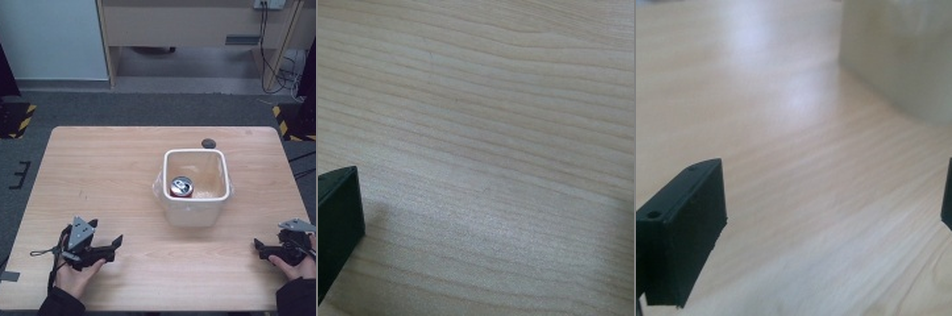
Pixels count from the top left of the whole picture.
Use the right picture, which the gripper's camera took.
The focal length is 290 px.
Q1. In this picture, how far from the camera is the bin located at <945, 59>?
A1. 21.1 cm or so.

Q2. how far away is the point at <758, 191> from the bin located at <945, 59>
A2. That's roughly 17.0 cm.

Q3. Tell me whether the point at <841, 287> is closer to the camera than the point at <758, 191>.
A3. Yep.

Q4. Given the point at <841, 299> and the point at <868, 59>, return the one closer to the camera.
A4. That would be the point at <841, 299>.

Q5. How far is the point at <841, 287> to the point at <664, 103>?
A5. Looks like 20.3 cm.

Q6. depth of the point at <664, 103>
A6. 24.7 cm.

